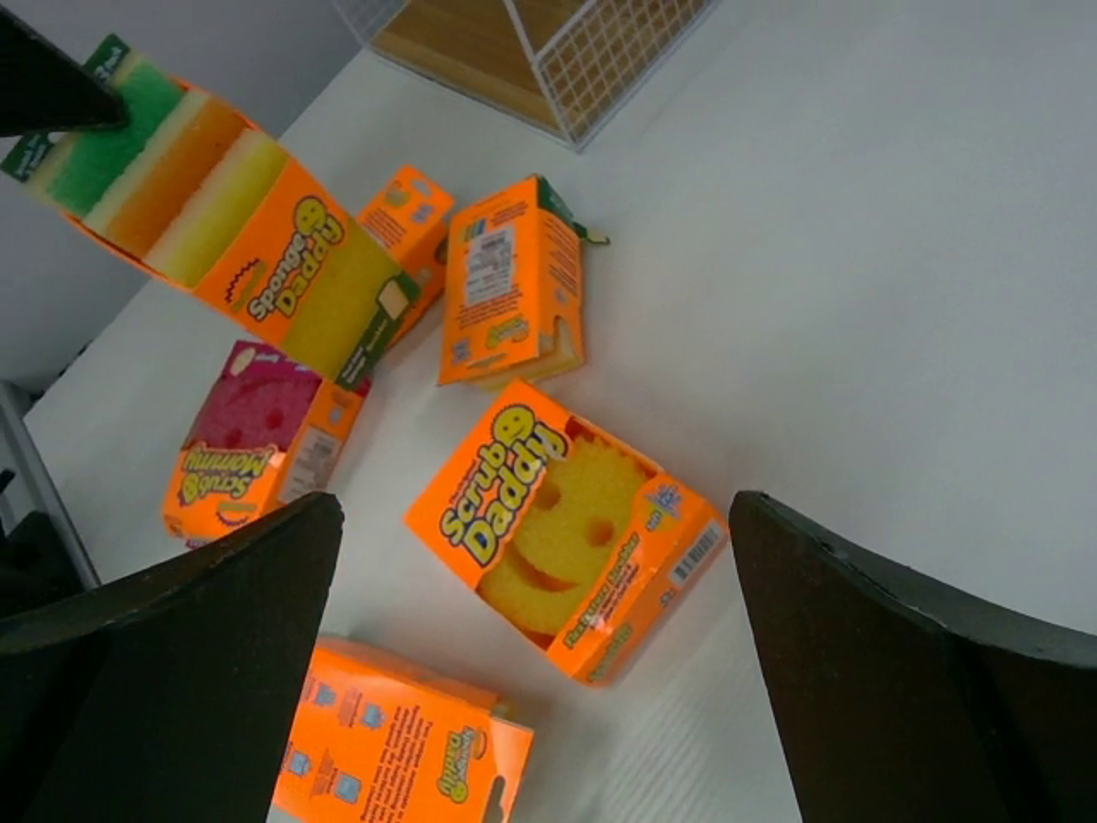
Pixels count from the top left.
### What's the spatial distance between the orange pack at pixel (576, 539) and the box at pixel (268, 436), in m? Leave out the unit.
0.227

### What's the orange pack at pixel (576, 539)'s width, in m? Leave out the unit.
0.137

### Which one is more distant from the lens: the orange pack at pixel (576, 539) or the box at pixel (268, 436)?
box

